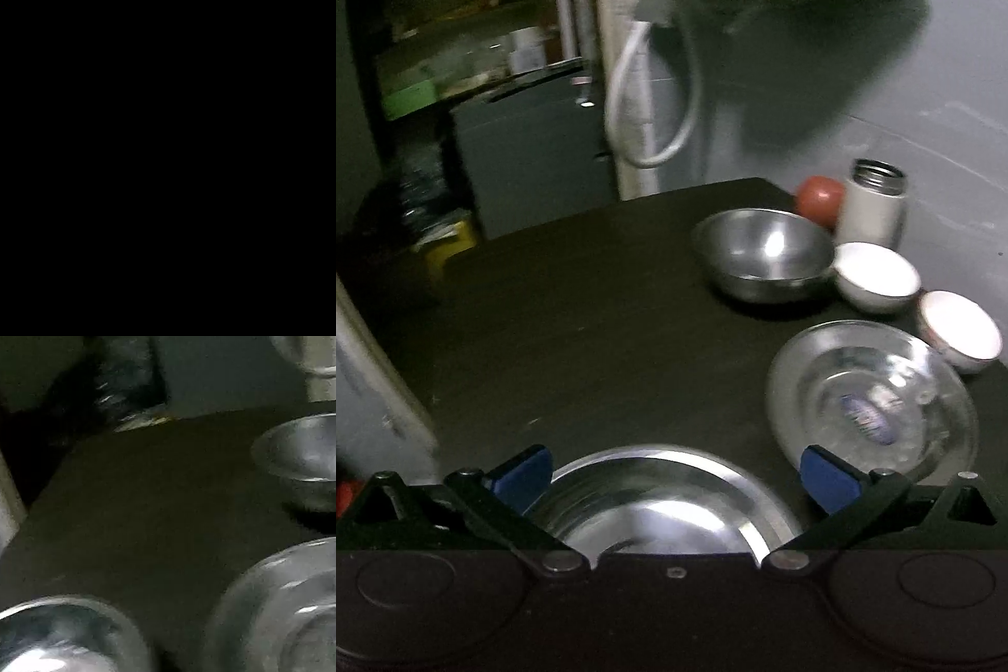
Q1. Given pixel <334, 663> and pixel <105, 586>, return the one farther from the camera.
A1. That's pixel <105, 586>.

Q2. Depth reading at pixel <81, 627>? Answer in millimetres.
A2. Depth: 279 millimetres.

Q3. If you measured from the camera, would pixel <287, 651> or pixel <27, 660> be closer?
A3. Pixel <287, 651> is closer to the camera.

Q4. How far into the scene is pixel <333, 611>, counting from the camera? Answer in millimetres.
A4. It's about 262 millimetres away.

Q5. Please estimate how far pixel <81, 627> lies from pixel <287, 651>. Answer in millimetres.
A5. Straight line: 124 millimetres.

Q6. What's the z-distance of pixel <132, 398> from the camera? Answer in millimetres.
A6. Approximately 1776 millimetres.

